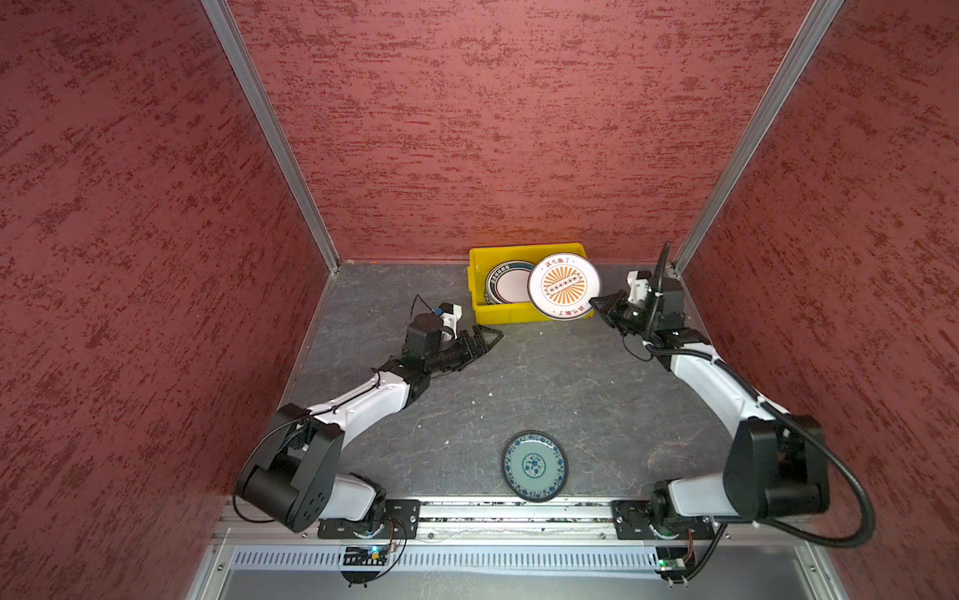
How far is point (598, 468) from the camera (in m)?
0.828
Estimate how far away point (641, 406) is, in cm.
92.9
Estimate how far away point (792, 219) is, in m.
0.822
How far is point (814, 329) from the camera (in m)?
0.762
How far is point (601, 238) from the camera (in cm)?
120.7
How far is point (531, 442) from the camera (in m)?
0.858
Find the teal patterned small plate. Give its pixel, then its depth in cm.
(535, 463), 82.8 cm
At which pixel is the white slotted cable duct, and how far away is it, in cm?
(643, 557), 71.8 cm
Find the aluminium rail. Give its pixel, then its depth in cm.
(577, 519), 76.9 cm
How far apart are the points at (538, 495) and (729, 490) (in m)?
0.404
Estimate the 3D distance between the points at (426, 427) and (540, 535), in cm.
34.1
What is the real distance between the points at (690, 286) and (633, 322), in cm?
65.1
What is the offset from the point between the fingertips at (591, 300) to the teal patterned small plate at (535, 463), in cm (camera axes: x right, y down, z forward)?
-14.0, 37.1, -4.7
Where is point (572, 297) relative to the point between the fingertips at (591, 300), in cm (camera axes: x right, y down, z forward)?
-4.1, -0.7, 2.0
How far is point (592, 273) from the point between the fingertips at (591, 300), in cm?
7.6
